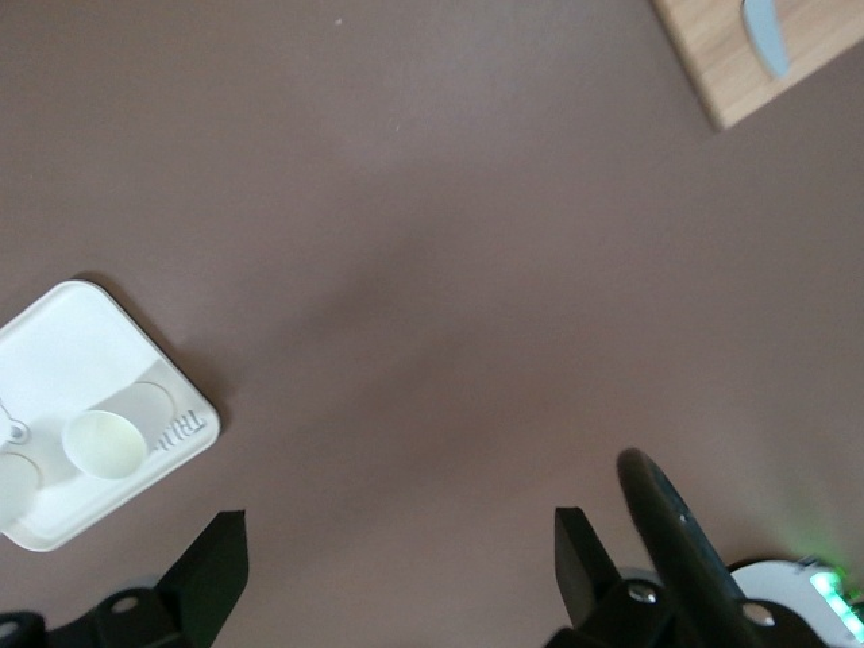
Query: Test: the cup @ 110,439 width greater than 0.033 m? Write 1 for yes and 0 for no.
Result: 1
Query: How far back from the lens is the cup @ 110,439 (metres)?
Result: 0.493 m.
